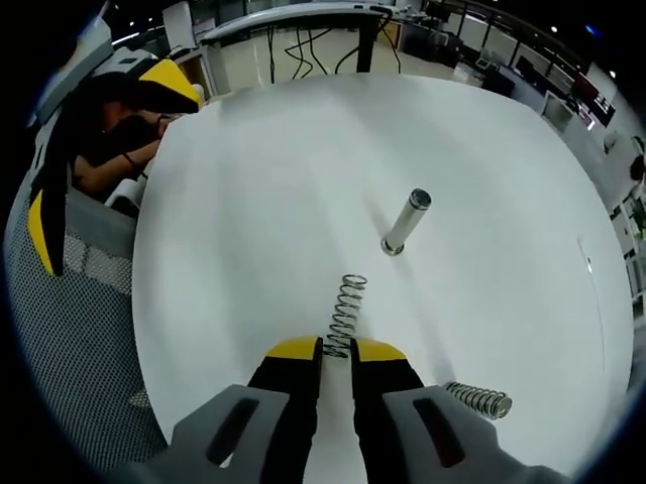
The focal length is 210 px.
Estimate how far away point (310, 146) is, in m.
0.20
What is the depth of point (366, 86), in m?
0.28
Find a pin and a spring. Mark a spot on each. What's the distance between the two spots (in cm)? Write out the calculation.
Pin: pixel (406, 223), depth ≈ 11.5 cm
Spring: pixel (345, 312), depth ≈ 13.2 cm
Gap in the image plane ≈ 6.4 cm
Depth gap = 13.2 − 11.5 = 1.7 cm
Total distance = √(gap in the image plane² + depth gap²) = √(6.4² + 1.7²) = 6.6 cm
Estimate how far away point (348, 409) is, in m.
0.10
